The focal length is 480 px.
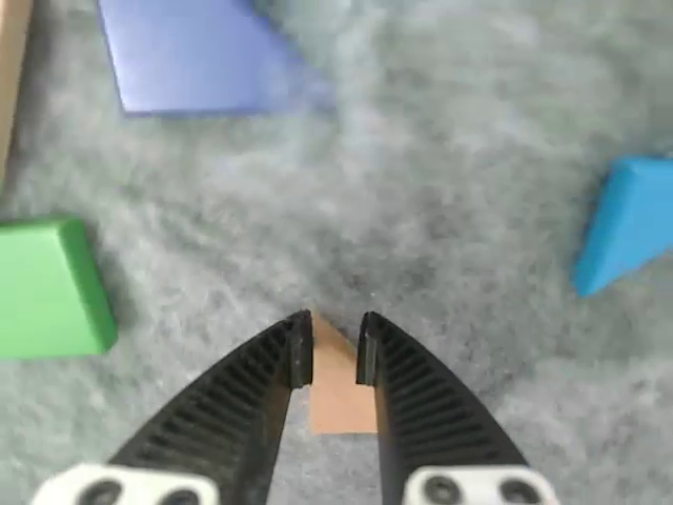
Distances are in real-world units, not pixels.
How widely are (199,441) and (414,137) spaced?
3.10 inches

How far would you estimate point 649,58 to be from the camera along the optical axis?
0.11 meters

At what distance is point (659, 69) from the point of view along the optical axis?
10.7 cm

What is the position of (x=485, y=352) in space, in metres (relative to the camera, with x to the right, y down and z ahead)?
(0.044, 0.030, 0.137)

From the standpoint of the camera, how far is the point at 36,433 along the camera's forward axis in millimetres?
150

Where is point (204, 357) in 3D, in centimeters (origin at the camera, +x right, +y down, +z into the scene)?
(-3.6, 3.2, 13.8)

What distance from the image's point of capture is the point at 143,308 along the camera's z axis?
0.429ft

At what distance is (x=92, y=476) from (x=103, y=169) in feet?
0.23

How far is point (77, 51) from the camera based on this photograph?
0.10 metres

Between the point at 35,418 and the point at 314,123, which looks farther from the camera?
the point at 35,418

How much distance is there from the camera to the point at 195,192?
0.12 meters

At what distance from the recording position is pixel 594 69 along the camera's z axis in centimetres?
10.7

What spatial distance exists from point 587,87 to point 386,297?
0.07 m

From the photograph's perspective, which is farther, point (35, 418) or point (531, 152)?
point (35, 418)

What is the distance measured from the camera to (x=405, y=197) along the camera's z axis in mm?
118

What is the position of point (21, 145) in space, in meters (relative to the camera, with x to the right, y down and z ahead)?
(-0.073, -0.024, 0.113)

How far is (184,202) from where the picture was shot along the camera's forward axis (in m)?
0.12

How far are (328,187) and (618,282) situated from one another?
0.269ft

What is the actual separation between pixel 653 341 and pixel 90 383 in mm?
163

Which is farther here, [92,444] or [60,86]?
[92,444]

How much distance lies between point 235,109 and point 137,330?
0.07 metres
